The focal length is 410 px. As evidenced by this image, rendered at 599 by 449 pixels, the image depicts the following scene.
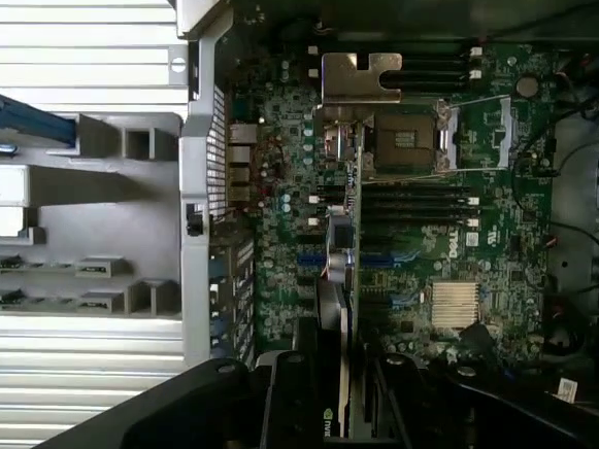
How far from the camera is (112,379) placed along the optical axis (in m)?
0.434

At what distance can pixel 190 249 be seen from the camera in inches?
9.66

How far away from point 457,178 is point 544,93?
0.113 metres

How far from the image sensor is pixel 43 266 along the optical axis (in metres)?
0.412

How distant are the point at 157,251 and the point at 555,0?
1.326 feet

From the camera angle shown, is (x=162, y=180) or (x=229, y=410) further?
(x=162, y=180)

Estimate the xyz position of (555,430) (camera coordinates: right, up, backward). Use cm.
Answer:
(5.1, -4.2, -8.0)

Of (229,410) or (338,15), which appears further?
(338,15)

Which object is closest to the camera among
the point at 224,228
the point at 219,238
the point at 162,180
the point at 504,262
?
the point at 219,238

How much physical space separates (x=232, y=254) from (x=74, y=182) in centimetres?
15.9

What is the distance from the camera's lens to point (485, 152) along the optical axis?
37.9 cm

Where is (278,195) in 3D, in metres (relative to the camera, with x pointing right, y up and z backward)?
(-0.020, 0.028, -0.392)

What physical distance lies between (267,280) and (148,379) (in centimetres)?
17.3

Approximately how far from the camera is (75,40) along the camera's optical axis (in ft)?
1.349

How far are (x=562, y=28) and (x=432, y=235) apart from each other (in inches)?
8.16

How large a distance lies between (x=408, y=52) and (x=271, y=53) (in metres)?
0.128

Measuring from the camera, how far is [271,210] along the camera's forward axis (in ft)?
1.291

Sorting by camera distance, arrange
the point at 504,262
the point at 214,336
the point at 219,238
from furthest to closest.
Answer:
the point at 504,262 → the point at 219,238 → the point at 214,336

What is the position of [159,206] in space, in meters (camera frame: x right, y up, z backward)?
(-0.142, 0.018, -0.414)

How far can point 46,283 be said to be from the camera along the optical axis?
42.1 centimetres

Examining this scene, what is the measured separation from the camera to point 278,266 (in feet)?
1.306

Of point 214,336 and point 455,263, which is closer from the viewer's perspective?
point 214,336

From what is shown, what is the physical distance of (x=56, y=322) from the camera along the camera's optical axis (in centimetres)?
43.2
